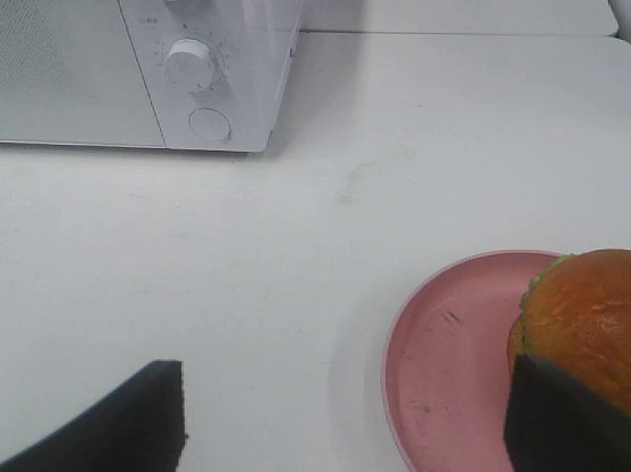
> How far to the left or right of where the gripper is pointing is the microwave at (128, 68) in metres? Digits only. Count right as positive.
-0.168
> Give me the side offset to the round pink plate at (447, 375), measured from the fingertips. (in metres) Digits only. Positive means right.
0.073
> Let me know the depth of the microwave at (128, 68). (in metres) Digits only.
0.465
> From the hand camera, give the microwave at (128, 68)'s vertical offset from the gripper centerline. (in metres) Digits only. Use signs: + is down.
-0.045
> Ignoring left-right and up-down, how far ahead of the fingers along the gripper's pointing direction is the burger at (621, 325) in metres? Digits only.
0.156
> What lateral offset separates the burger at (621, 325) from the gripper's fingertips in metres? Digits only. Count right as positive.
0.144
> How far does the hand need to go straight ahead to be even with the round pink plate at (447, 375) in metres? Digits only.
0.226
